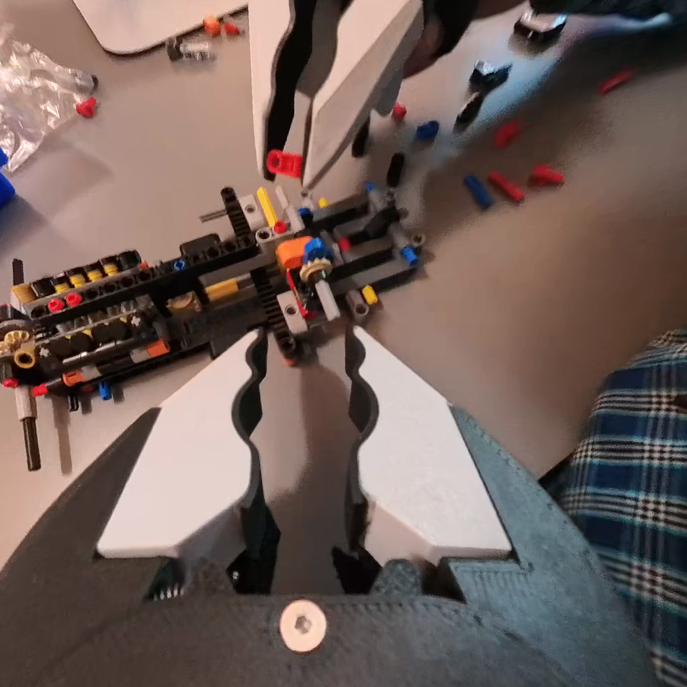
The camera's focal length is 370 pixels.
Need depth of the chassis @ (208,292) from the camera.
0.177 m
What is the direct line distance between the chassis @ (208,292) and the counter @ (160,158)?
0.126 m
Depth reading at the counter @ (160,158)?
0.240 m
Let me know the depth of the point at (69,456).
0.156 m
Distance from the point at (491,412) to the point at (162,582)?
0.149 m
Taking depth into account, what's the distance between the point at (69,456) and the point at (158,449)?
0.122 m
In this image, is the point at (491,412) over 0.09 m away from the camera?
yes
